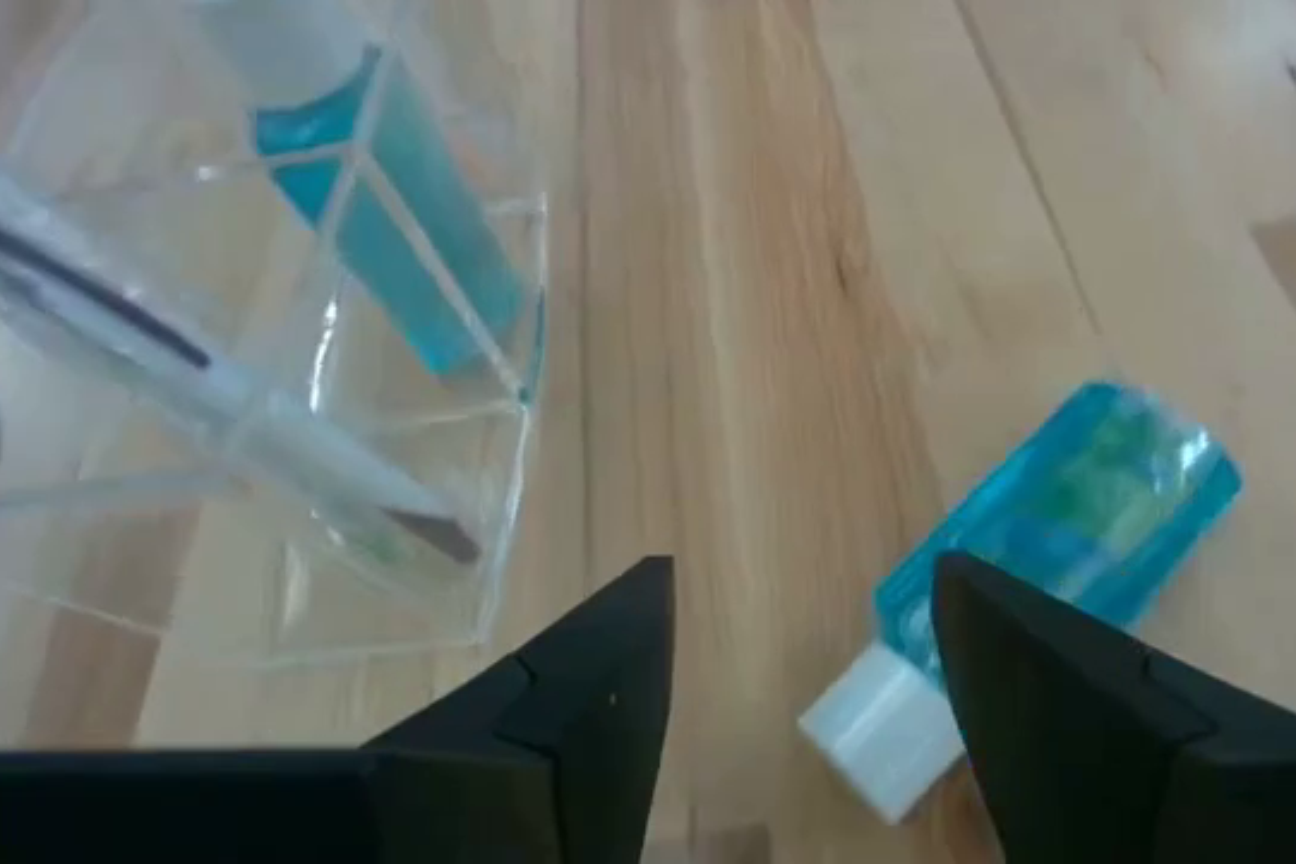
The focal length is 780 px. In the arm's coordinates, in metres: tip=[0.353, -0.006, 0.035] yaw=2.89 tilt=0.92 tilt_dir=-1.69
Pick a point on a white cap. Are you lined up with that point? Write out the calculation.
White cap: pixel (879, 735)
Where the gripper would land if lowered vertically: (835, 666)
Error right in the image ≈ 0.006 m
Error up in the image ≈ -0.016 m
Image right, in the arm's axes = (cos(yaw), sin(yaw)) = (cos(2.89), sin(2.89)) = (-0.969, 0.249)
Image up, in the arm's axes = (-sin(yaw), cos(yaw)) = (-0.249, -0.969)
Move = error right * image right + error up * image up = 0.006 * (-0.969, 0.249) + (-0.016) * (-0.249, -0.969) = (-0.002, 0.017) m
Target = tip + move = (0.353, -0.006) + (-0.002, 0.017) = (0.351, 0.011) m
Distance to move = sqrt((-0.002)^2 + 0.017^2) = 0.017 m
Lined up (within 0.02 m)? 0.017 < 0.02, so yes
